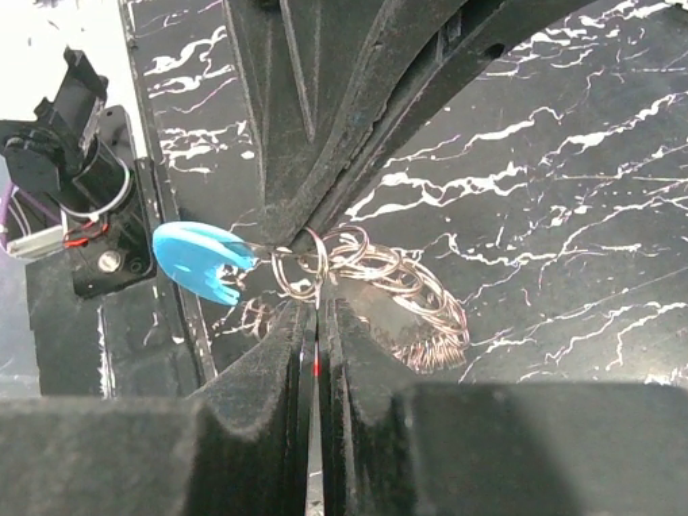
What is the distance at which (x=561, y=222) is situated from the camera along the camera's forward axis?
0.409 m

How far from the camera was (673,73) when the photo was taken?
1.492 feet

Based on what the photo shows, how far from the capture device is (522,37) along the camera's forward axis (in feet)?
0.435

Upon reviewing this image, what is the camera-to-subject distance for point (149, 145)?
0.494 m

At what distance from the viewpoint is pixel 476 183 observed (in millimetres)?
433

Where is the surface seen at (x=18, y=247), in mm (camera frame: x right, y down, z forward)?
(-288, -9, 459)

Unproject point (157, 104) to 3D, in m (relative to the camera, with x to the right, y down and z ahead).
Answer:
(-0.185, -0.152, 0.516)

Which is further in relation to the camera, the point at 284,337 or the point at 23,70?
the point at 23,70

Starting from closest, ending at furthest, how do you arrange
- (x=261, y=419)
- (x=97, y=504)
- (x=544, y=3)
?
(x=97, y=504), (x=261, y=419), (x=544, y=3)

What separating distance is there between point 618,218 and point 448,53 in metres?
0.332

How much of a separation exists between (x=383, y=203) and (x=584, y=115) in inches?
7.39

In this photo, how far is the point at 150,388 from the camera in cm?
39.5

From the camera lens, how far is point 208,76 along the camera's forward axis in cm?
52.5

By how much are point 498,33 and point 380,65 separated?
0.031 m

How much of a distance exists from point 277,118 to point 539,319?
289 millimetres

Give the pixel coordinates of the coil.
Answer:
[396,293]

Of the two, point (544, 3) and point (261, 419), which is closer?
point (261, 419)

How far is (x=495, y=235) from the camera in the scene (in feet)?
1.349
